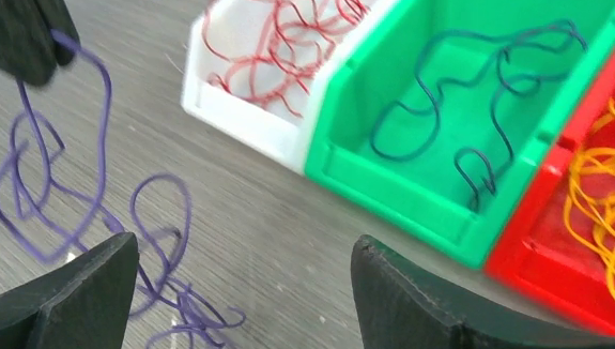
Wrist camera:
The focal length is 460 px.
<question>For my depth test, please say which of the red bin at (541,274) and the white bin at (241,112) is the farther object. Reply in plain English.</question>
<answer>It would be the white bin.</answer>
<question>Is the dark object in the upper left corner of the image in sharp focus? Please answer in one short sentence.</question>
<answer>No, the dark object in the upper left corner appears blurred.</answer>
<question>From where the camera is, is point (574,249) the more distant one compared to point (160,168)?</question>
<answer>no</answer>
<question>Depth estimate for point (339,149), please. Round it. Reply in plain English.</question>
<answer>Around 12 inches.</answer>
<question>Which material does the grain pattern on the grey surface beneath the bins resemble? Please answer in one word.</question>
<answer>Wood</answer>
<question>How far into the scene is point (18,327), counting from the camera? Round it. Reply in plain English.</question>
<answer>Point (18,327) sits about 3 inches away.</answer>
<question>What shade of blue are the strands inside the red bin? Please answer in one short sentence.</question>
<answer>The strands inside the red bin are not blue; they are yellow-orange.</answer>
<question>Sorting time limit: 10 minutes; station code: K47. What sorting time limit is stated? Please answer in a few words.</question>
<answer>10 minutes</answer>
